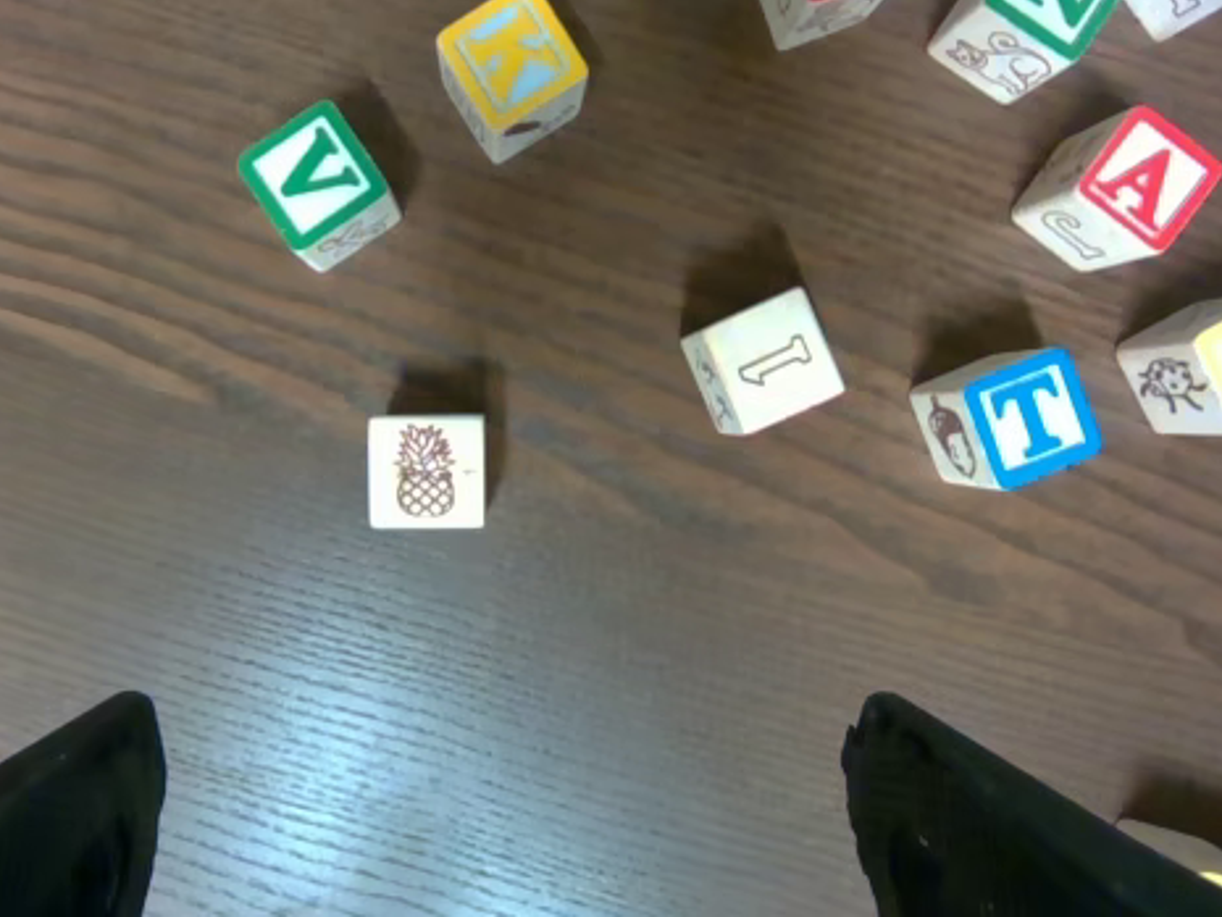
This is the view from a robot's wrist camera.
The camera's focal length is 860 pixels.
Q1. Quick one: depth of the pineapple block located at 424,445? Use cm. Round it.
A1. 22

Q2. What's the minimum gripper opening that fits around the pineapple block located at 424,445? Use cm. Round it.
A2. 3

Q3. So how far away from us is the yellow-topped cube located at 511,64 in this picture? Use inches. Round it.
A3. 9

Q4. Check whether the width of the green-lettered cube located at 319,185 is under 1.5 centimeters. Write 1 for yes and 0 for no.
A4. 0

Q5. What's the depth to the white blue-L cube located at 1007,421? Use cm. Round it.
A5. 22

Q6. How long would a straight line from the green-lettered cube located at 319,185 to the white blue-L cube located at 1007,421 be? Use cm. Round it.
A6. 19

